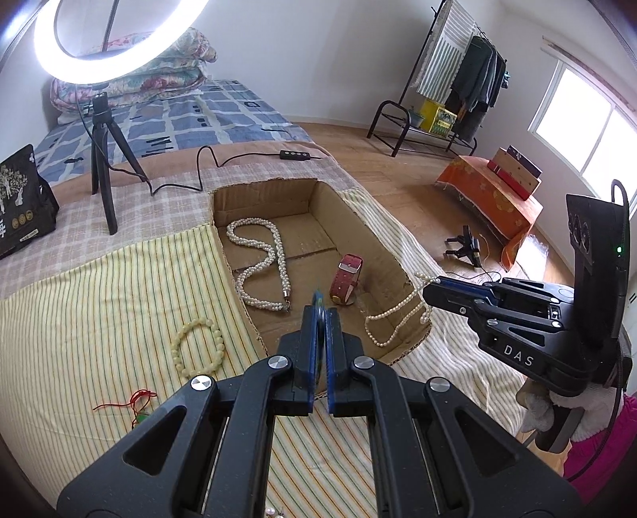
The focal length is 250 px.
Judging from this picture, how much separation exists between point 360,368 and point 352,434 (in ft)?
0.589

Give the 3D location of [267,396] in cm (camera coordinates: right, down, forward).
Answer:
(-1.5, 4.1, 6.0)

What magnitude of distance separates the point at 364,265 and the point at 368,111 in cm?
204.6

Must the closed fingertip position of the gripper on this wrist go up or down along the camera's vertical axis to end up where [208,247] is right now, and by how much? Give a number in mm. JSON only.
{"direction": "up", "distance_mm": 41}

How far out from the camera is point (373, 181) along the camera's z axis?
4.231ft

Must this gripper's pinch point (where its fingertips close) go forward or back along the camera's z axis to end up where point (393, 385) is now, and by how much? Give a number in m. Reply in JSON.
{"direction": "back", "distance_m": 0.067}

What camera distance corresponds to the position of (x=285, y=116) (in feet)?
5.240

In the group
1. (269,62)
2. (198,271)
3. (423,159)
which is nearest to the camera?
(198,271)

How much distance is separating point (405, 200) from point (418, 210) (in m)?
0.090

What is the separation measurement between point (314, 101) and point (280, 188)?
1.648m

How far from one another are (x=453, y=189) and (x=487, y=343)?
1663 millimetres

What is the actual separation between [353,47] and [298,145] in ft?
4.838

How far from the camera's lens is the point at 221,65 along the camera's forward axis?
1073 mm

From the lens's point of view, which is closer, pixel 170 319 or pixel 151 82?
pixel 170 319

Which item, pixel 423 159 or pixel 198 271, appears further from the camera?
pixel 423 159

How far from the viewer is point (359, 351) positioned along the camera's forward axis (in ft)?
0.284

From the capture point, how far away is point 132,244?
0.816 ft

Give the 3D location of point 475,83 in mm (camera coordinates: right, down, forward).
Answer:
(1311, -1426, 1386)

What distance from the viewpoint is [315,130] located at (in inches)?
64.52

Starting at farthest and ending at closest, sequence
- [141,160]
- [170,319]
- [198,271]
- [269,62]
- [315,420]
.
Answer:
[269,62] → [141,160] → [198,271] → [170,319] → [315,420]

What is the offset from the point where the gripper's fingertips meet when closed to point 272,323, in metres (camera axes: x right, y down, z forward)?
(-0.048, 0.039, 0.115)

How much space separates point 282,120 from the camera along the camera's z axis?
74.2cm

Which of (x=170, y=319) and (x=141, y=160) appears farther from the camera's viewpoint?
(x=141, y=160)

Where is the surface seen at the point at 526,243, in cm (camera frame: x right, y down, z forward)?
(174.1, -7.2, 152.9)

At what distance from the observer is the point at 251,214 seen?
0.330 metres

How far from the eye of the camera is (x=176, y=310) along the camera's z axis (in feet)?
0.731

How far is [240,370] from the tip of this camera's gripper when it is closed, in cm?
13.0
